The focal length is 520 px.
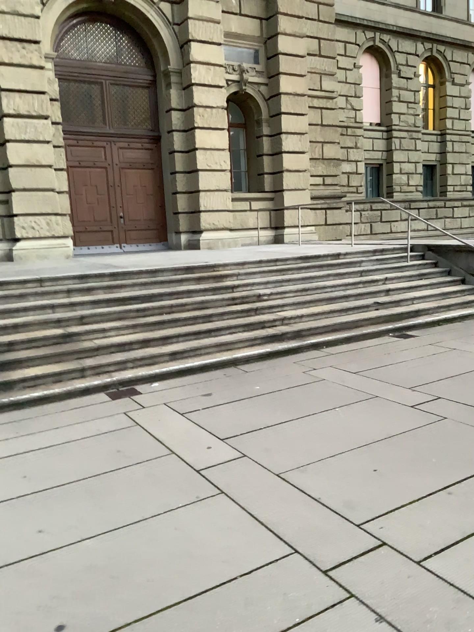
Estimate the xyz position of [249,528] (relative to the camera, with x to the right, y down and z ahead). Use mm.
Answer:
(72, 1183, 2828)

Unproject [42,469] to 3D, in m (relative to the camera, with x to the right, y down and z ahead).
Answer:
(-1.38, 1.14, 3.74)

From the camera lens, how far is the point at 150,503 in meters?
3.15

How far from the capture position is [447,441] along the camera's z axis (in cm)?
384

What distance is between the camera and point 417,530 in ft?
8.95

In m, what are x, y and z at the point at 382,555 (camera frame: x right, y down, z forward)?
(0.71, 1.19, 2.54)

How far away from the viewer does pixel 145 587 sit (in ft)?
7.88

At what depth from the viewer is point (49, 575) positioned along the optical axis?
254 cm

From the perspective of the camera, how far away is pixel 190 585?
240 cm

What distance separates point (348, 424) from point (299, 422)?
0.41m

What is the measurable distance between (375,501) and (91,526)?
1.63 m

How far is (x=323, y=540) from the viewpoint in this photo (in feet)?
8.79

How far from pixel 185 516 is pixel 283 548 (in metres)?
0.64

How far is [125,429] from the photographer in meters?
4.44

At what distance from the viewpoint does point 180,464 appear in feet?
12.1
